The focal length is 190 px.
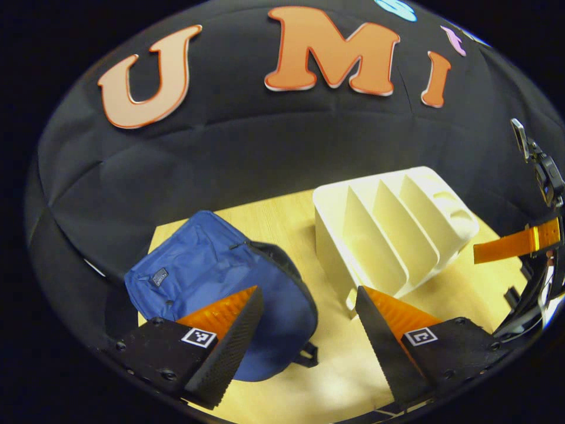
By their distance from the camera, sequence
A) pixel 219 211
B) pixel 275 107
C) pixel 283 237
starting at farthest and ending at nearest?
pixel 219 211 > pixel 283 237 > pixel 275 107

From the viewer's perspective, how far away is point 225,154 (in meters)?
0.466

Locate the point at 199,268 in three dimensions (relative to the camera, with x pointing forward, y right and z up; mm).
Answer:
(344, -172, -127)

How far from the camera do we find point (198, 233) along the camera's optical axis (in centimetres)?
40.0

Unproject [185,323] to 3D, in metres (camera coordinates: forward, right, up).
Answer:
(0.080, -0.059, -0.071)

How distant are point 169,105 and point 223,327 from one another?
0.473 meters

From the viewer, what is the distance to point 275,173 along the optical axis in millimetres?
566

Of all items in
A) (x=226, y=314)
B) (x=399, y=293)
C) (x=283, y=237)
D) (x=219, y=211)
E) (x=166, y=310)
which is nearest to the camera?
(x=226, y=314)

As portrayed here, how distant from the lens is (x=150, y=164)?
41.1 centimetres

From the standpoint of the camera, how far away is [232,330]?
0.266 feet

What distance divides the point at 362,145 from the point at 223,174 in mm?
449

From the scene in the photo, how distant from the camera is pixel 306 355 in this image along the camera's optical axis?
0.800 feet

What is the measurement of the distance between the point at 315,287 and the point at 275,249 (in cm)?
13.9

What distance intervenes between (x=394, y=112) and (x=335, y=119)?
22.7 centimetres

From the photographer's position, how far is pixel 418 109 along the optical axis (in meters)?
0.443

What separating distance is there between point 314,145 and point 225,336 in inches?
21.18

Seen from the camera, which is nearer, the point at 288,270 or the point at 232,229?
the point at 288,270

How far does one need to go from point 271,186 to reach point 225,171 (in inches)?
6.45

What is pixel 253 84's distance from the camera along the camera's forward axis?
1.064ft

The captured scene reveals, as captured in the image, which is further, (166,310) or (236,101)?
(236,101)

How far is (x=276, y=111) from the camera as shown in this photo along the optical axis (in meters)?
0.396

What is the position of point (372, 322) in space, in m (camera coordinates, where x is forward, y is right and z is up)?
(0.089, 0.054, -0.079)

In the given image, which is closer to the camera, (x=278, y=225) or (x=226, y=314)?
(x=226, y=314)
